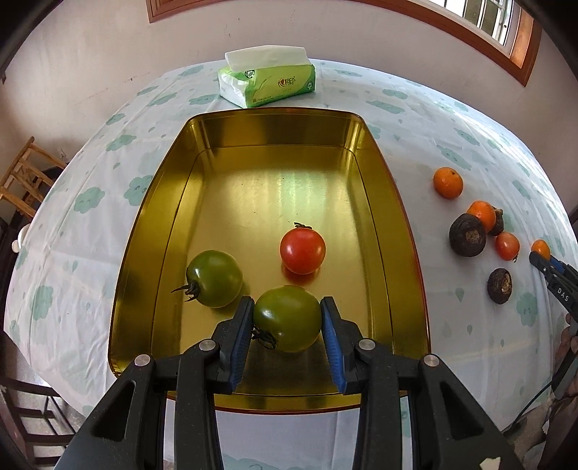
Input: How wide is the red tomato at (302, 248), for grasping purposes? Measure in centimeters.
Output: 3.1 centimeters.
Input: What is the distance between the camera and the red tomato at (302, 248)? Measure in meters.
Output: 0.142 meters.
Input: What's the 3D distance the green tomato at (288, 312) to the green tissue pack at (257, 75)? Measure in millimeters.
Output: 303 millimeters.
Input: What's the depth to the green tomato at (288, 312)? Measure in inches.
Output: 4.2 inches.
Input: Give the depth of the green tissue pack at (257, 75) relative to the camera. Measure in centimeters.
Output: 24.0 centimeters.
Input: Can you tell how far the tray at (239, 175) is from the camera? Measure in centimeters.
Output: 20.7 centimeters.
